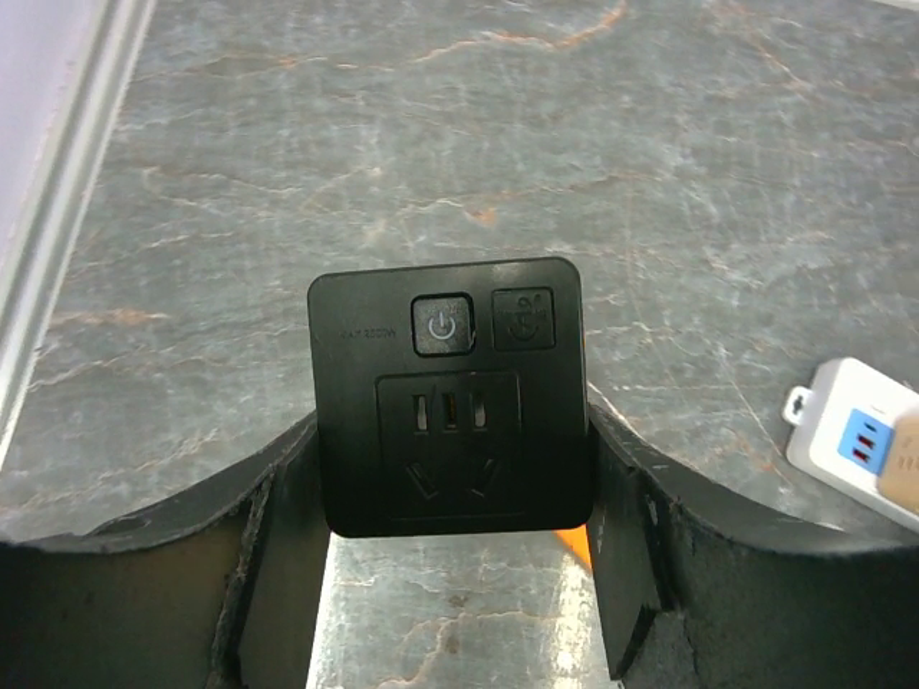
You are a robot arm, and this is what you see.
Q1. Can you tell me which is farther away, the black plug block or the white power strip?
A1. the white power strip

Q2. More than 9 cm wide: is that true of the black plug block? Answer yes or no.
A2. no

